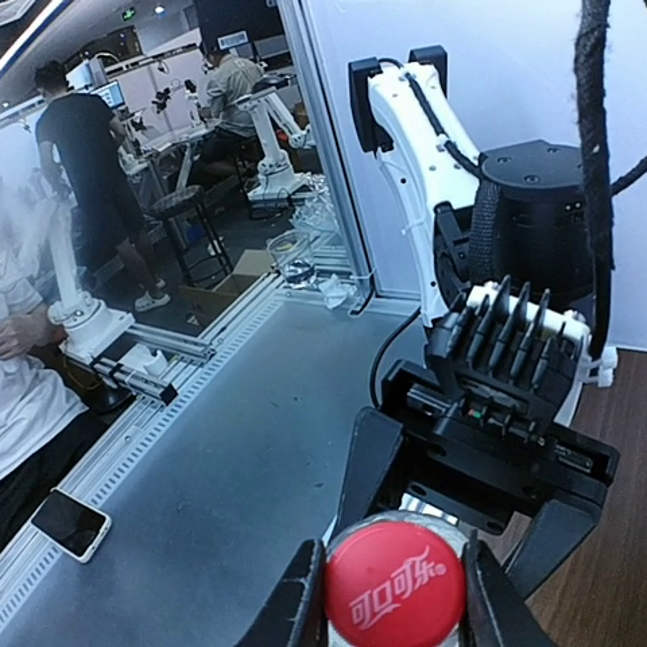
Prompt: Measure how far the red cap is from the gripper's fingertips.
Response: 1.5 cm

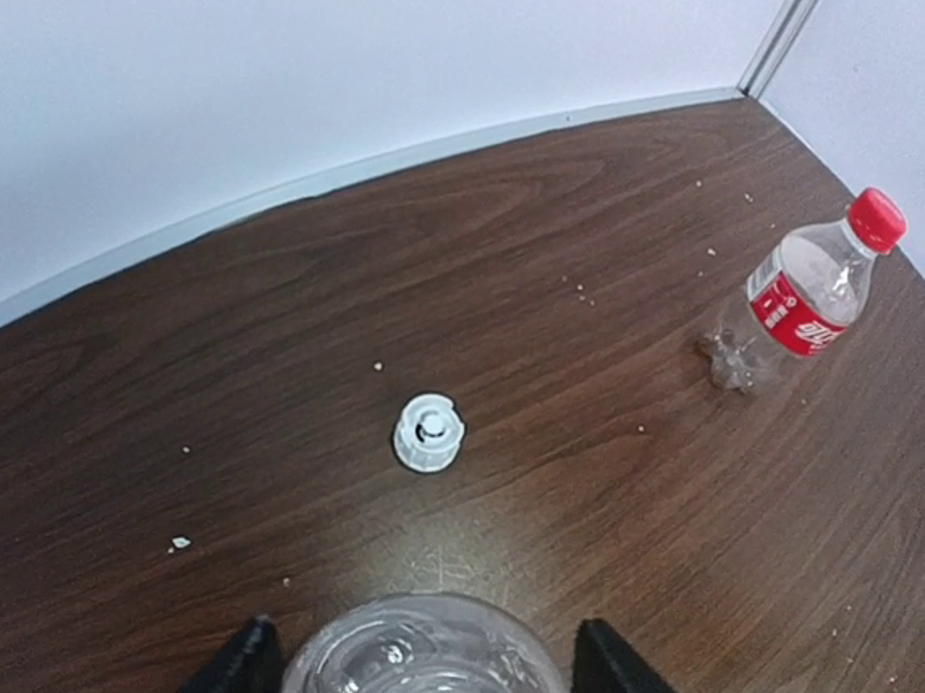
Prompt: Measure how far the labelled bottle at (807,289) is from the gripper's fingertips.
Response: 25.9 cm

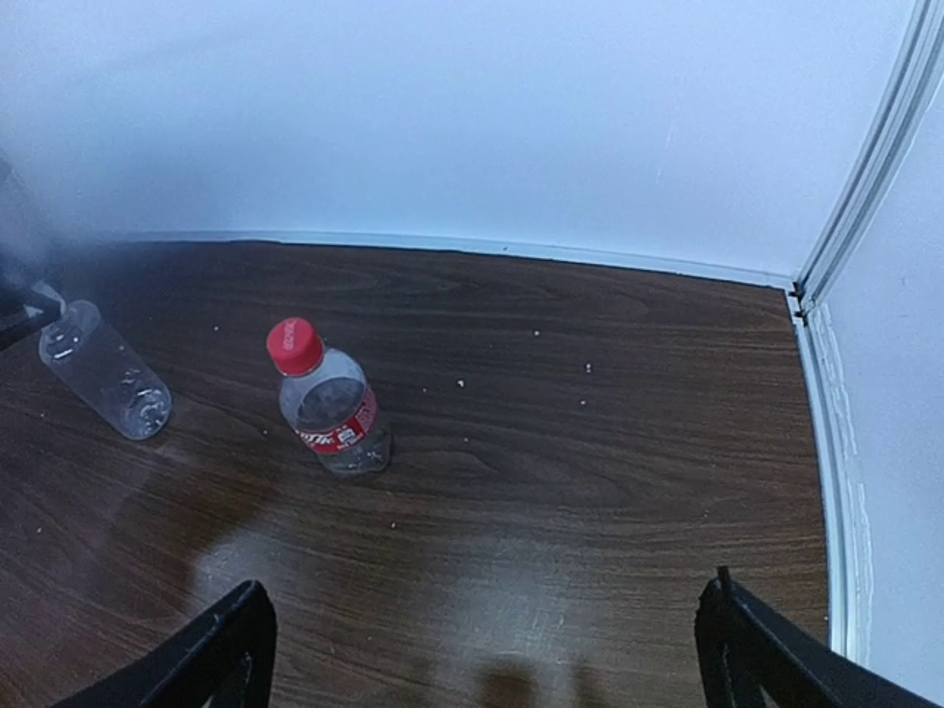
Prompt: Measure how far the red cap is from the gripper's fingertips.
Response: 21.2 cm

